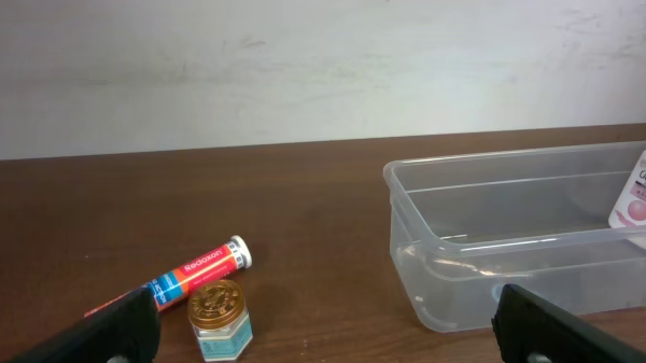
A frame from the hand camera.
What is the range offset of the surface at (90, 185) behind the surface at (164, 252)?
Options: 130 mm | 85 mm
Answer: 130 mm
Estimate how far from the lens the surface at (43, 159) is.
Options: 1304 mm | 879 mm | 400 mm | 593 mm
Answer: 593 mm
Tell which is farther away: the surface at (165, 173) or the surface at (374, 236).
Options: the surface at (165, 173) | the surface at (374, 236)
Answer: the surface at (165, 173)
Which of the surface at (272, 285) and the surface at (74, 9) is at the front, depth-wise?
Options: the surface at (272, 285) | the surface at (74, 9)
Answer: the surface at (272, 285)
